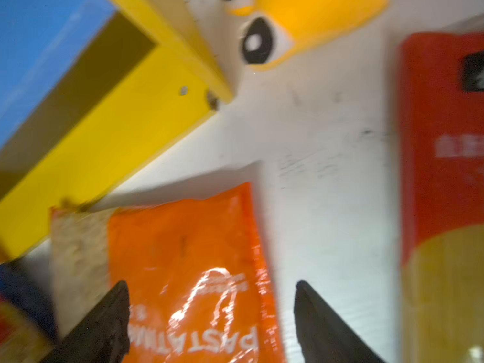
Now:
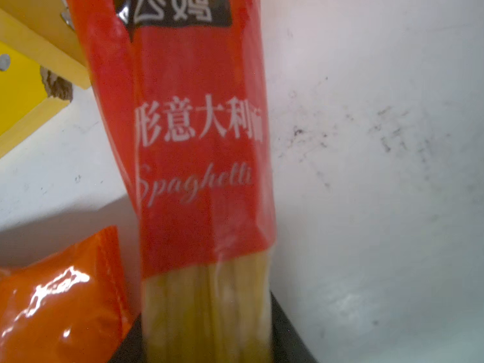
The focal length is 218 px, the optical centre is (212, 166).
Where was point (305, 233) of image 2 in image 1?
[364, 193]
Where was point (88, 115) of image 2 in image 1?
[227, 120]
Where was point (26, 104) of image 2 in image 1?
[195, 114]
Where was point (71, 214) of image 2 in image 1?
[217, 175]
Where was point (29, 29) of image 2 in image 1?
[217, 79]
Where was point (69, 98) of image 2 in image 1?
[217, 110]
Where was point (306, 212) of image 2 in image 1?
[367, 180]
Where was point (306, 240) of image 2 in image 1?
[365, 197]
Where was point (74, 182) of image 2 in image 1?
[218, 158]
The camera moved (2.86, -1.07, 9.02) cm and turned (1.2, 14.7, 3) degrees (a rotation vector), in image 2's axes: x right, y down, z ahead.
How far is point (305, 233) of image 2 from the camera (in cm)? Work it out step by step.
In image 1: (364, 193)
Lens distortion: small
Corrected for the turn = (364, 193) rotated by (-1.2, -14.7, -3) degrees = (294, 188)
Shift in y = 188 - 233 = -45 px
Pixels from centre = 188 - 166 = 22 px
Depth = (focal length * move down - pixels from centre * move ahead) / shift = (218 * (-1.07) - 22 * 9.02) / (-45) = (-233.26 - 198.44) / (-45) = -431.7 / (-45) = 9.6 cm
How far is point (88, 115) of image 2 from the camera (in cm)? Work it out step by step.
In image 1: (227, 120)
Lens distortion: small
Corrected for the turn = (227, 120) rotated by (-1.2, -14.7, -3) degrees = (168, 125)
Shift in x = 168 - 88 = 80 px
Pixels from centre = 168 - 212 = -44 px
Depth = (focal length * move right - pixels from centre * move ahead) / shift = (218 * 2.86 - (-44) * 9.02) / 80 = (623.48 - (-396.88)) / 80 = 1020.36 / 80 = 12.8 cm
